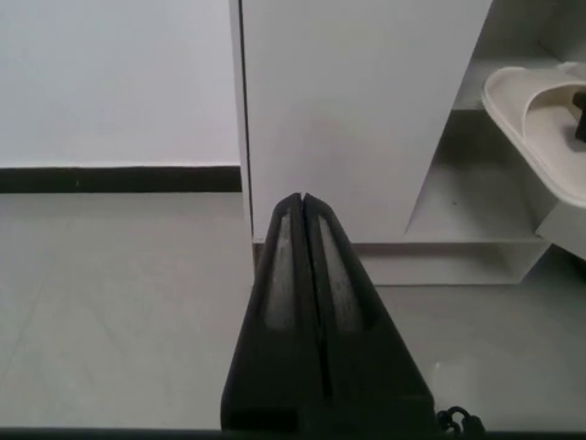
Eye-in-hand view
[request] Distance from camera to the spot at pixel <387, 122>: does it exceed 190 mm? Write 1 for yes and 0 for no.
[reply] 1
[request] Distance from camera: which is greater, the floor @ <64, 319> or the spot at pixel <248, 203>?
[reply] the floor @ <64, 319>
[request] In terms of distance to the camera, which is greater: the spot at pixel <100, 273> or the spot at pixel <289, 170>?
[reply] the spot at pixel <100, 273>
